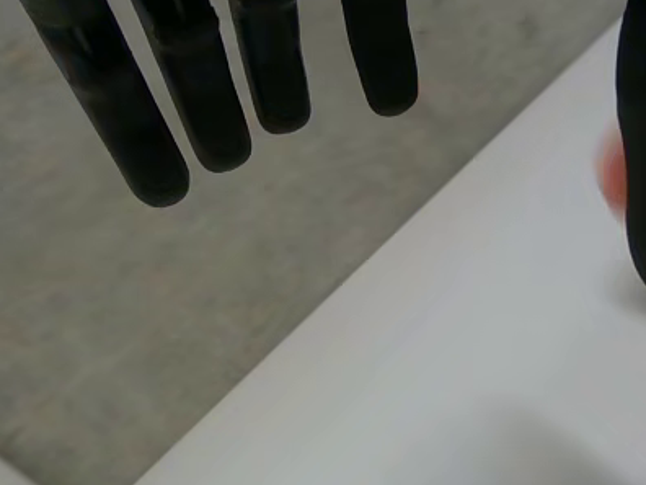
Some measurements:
The camera sees pixel (519, 82) at a depth of 77.8 cm.
The camera sees pixel (106, 329) at a depth of 72.2 cm.
The camera sees pixel (607, 25) at a depth of 79.1 cm.
The camera sees pixel (607, 441) at a depth of 30.4 cm.
The camera sees pixel (509, 453) at a depth of 34.3 cm.
